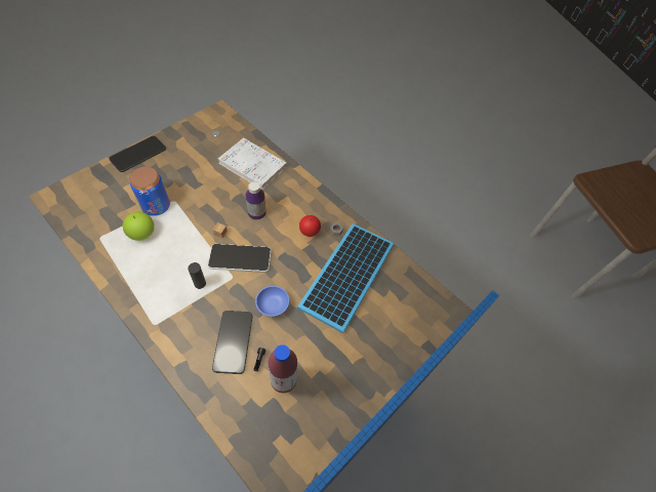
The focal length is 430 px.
The camera sees the bowl at (272, 300) at a depth of 107.9cm.
The spot at (333, 181) has a depth from the camera of 245.9cm.
Going straight from the spot at (259, 264) to the bowl at (272, 300) covers 10.8cm.
The 3D distance between the keyboard at (345, 278) and the phone at (137, 154) comes to 74.8cm.
The distance between the camera and the spot at (524, 169) comes out to 262.1cm.
